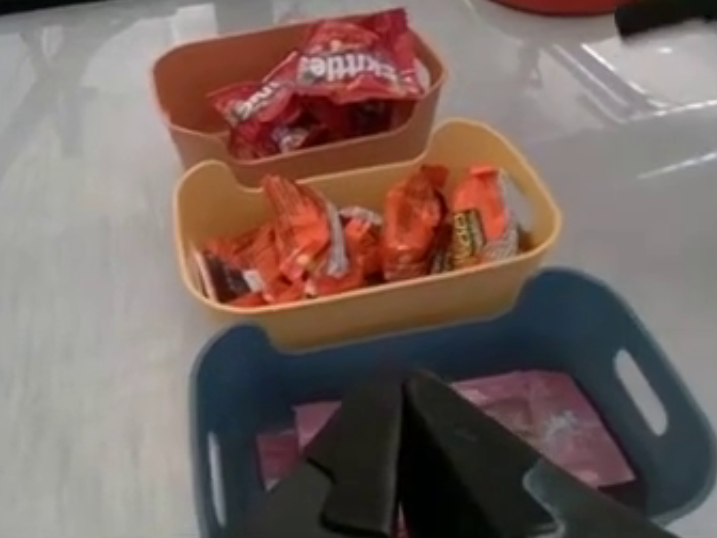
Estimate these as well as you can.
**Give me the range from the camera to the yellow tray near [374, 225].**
Somewhere near 31.4 centimeters.

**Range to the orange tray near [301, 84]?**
Approximately 35.6 centimeters.

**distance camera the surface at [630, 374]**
Looks like 26.2 centimeters.

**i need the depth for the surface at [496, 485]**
Maybe 6.9 centimeters.

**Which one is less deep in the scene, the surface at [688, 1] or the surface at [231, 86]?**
The surface at [688, 1].

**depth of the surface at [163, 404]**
Close to 29.5 centimeters.

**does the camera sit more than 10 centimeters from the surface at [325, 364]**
Yes.

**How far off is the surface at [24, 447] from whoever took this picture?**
Depth: 28.0 centimeters.

